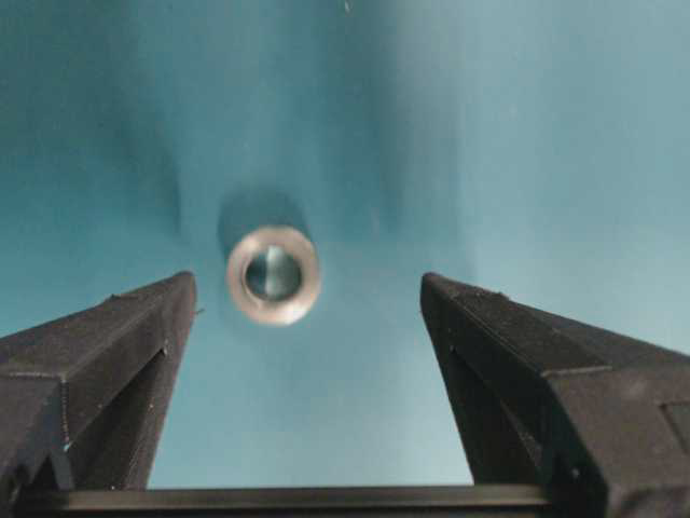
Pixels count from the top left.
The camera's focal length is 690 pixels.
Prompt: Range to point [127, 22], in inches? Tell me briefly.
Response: The camera sees point [127, 22] at a depth of 7.3 inches.

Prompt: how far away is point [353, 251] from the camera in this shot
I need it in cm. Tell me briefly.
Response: Point [353, 251] is at a depth of 19.0 centimeters.

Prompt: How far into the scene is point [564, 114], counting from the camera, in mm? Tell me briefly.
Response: From the viewpoint of this photo, point [564, 114] is 190 millimeters away.

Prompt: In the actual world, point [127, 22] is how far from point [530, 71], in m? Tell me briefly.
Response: Point [530, 71] lies at a distance from point [127, 22] of about 0.111 meters.

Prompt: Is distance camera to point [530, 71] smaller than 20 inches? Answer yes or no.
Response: yes

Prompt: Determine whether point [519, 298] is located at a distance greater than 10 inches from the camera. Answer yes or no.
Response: no

